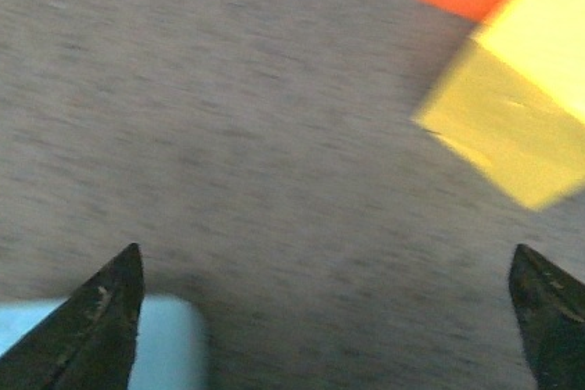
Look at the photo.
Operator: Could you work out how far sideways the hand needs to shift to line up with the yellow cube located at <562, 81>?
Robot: right by 0.07 metres
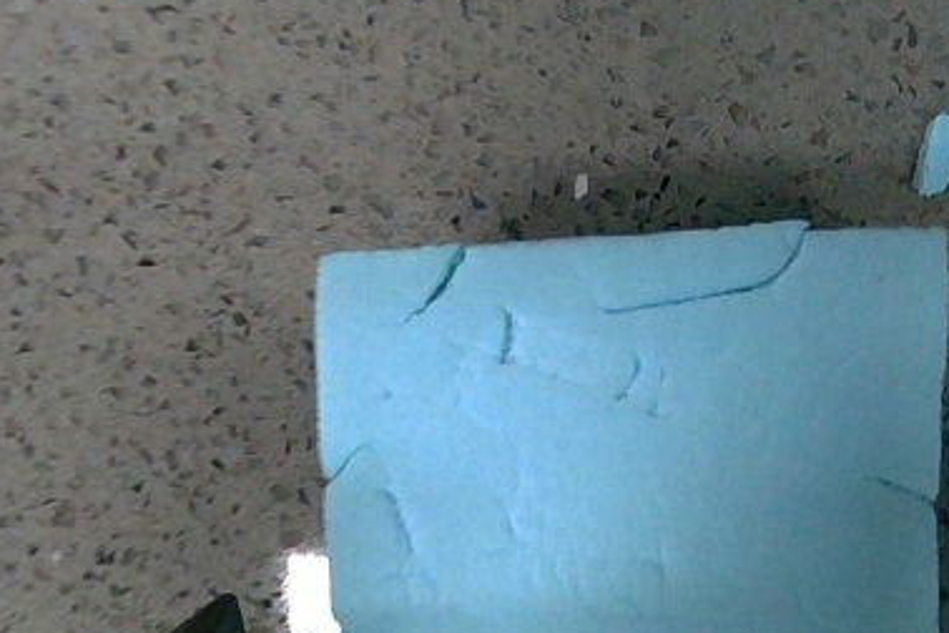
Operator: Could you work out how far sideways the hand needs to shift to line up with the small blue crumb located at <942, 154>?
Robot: right by 0.04 metres
